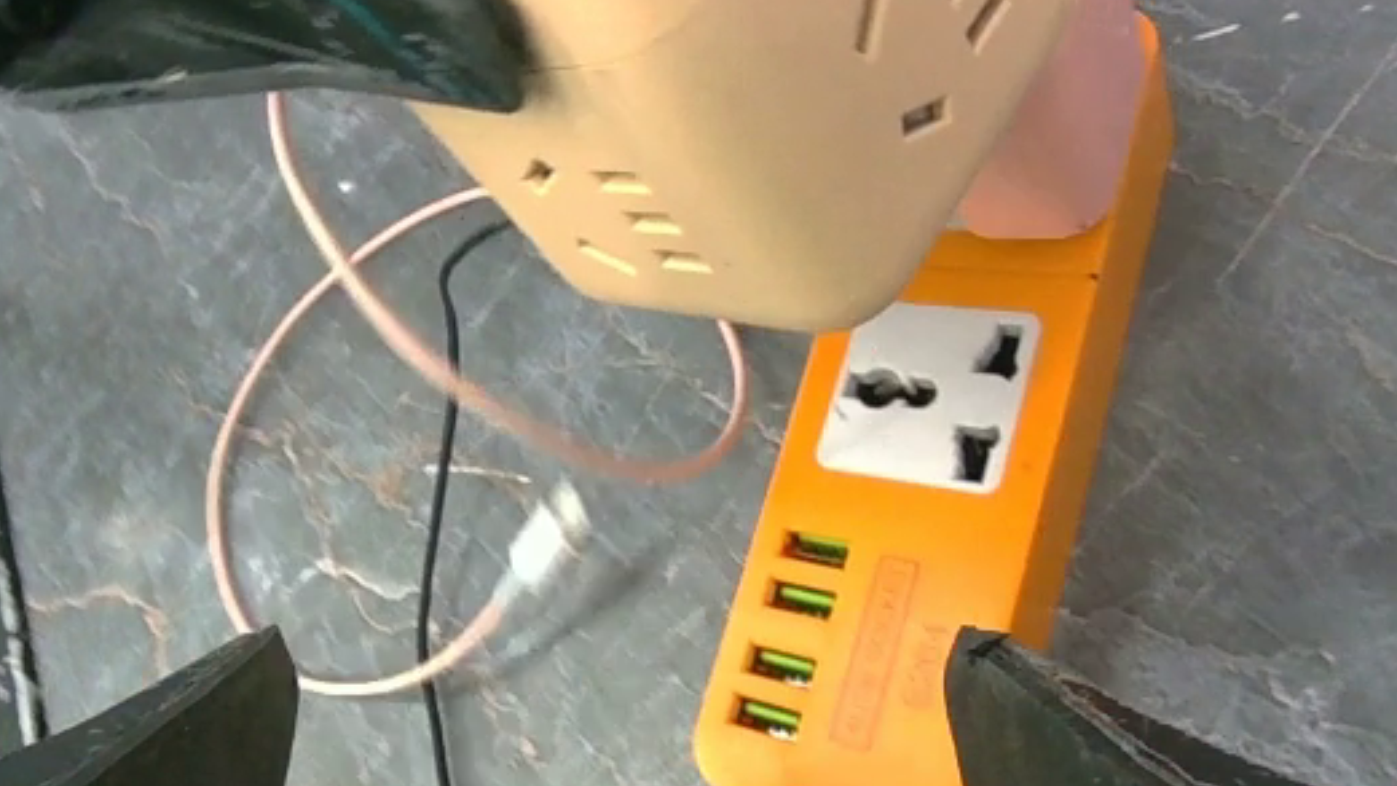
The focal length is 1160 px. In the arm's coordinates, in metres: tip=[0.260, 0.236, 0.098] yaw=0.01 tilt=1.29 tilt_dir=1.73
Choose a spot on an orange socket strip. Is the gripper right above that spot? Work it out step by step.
Orange socket strip: at (923, 575)
Where the gripper would land: (778, 734)
Gap right in the image ≈ 0.028 m
Gap up in the image ≈ 0.025 m
Image right, in the arm's axes = (cos(yaw), sin(yaw)) = (cos(0.01), sin(0.01)) = (1.000, 0.010)
Image up, in the arm's axes = (-sin(yaw), cos(yaw)) = (-0.010, 1.000)
Move = gap right * image right + gap up * image up = 0.028 * (1.000, 0.010) + 0.025 * (-0.010, 1.000) = (0.028, 0.025) m
Target = tip + move = (0.260, 0.236) + (0.028, 0.025) = (0.288, 0.261) m
Length of the move = sqrt(0.028^2 + 0.025^2) = 0.038 m
Lined up (within 0.02 m)? 0.038 >= 0.02, so no
